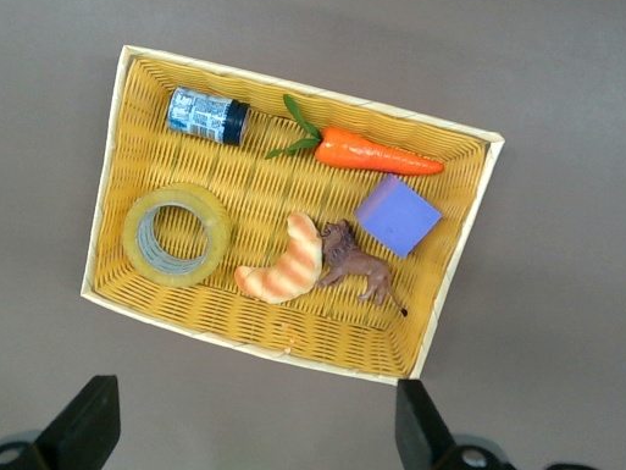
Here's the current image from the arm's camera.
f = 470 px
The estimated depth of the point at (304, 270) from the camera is 532 mm.
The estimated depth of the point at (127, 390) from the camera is 610 mm.
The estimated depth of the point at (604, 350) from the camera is 588 mm.
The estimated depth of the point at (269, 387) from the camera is 607 mm.
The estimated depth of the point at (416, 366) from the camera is 523 mm.
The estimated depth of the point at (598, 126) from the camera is 529 mm.
